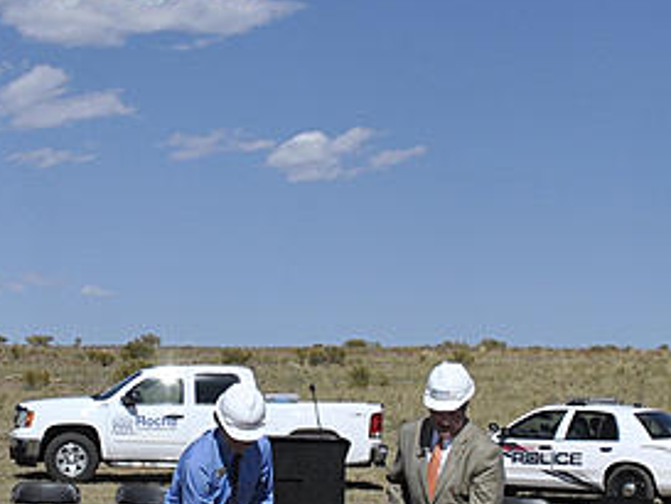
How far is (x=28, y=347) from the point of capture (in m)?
53.7

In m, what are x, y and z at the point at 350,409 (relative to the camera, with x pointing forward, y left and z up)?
(21.31, -0.19, -2.14)

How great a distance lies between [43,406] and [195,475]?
48.7 feet

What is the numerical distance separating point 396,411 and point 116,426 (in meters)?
16.5

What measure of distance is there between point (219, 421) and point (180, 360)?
4171 centimetres

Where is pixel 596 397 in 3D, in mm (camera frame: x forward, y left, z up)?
(41334, -6763, -3801)

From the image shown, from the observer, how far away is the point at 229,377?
69.4ft

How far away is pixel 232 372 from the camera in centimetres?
2095

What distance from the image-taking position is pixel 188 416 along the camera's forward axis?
21115mm

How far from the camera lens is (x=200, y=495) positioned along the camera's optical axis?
6649 mm

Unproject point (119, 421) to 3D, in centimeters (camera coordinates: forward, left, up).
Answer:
(2110, 294, -230)

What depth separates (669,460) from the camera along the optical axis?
20.2 m

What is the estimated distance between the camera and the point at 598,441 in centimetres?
2055

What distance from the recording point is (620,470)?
20.3 m

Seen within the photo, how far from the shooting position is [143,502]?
1145cm
